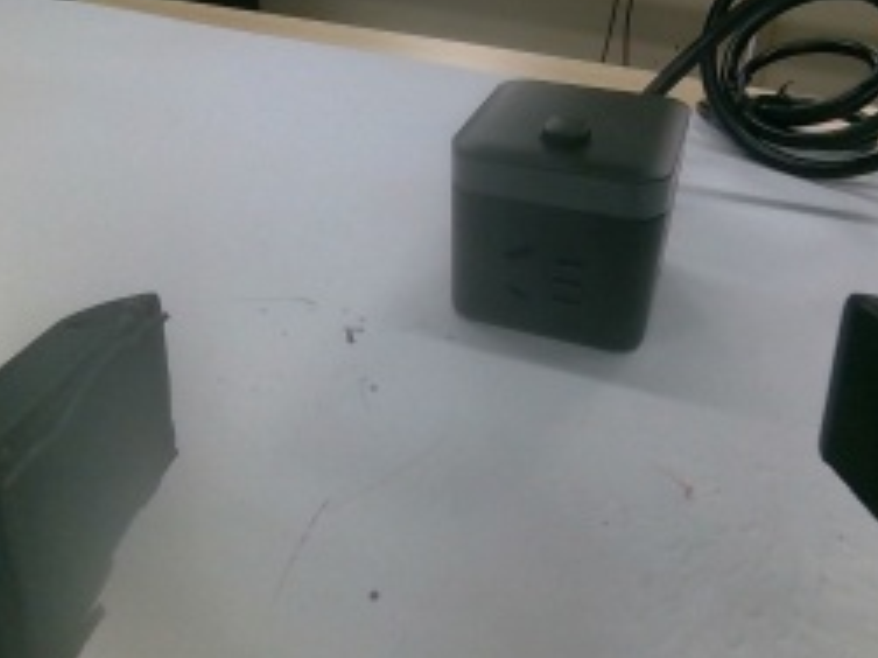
**would the black box at (568,148) be more than 12 centimetres across
Yes or no?**
No.

